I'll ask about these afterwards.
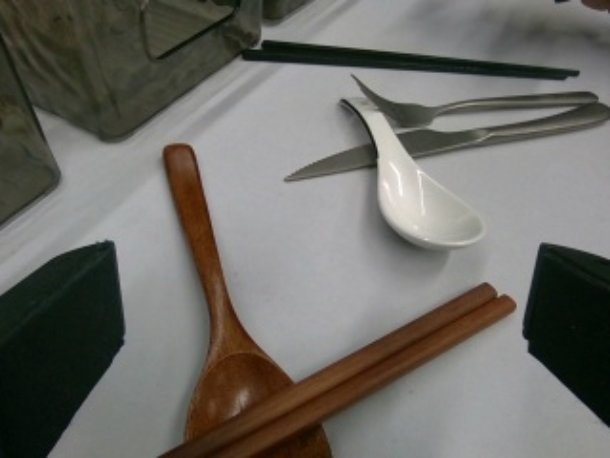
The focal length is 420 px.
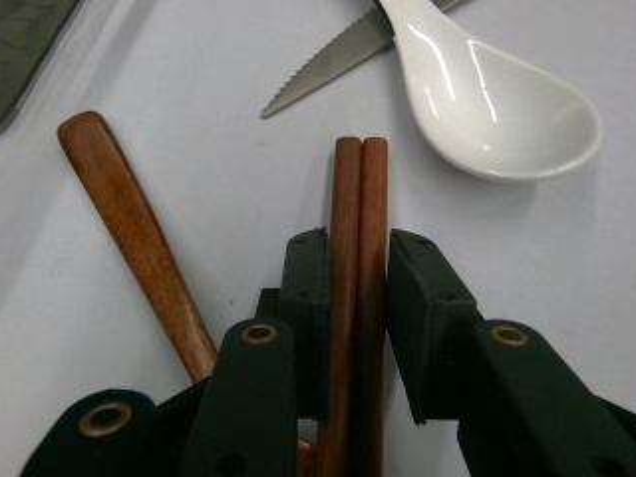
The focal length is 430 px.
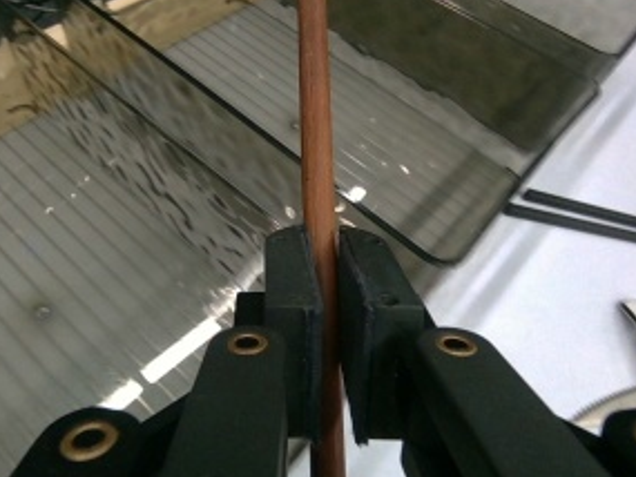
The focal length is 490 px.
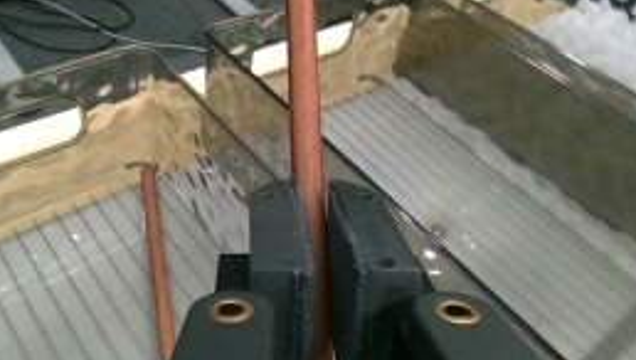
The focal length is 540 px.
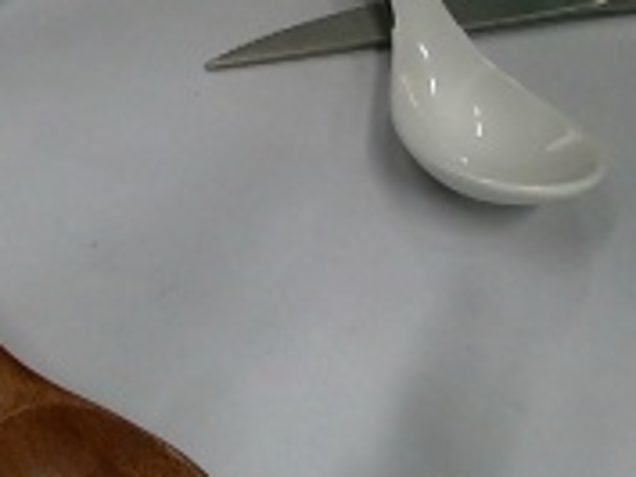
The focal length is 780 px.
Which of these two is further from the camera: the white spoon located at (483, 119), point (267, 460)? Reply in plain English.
That would be the white spoon located at (483, 119).
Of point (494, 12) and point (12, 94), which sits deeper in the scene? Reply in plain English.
It would be point (494, 12).
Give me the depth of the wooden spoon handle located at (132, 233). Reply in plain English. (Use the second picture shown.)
Roughly 0.127 metres.
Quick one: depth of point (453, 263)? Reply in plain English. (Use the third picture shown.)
That's 0.182 metres.
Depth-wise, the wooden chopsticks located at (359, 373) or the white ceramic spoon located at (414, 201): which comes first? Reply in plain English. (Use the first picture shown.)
It looks like the wooden chopsticks is nearer.
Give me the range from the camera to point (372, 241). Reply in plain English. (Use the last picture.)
Close to 0.173 metres.
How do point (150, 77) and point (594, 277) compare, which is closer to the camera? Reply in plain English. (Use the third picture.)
Point (150, 77) is closer.
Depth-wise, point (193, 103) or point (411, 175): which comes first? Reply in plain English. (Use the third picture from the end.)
Closer: point (193, 103)
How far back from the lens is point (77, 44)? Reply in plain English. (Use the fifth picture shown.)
Approximately 0.195 metres.
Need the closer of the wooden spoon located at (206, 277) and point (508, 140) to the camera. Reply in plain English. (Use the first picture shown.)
The wooden spoon located at (206, 277) is closest.
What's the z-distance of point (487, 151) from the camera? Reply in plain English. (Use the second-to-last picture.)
About 0.356 metres from the camera.
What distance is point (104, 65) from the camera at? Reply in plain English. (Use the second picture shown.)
0.157 metres or so.
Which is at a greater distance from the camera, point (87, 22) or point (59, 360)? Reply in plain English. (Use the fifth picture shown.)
Point (87, 22) is further away.
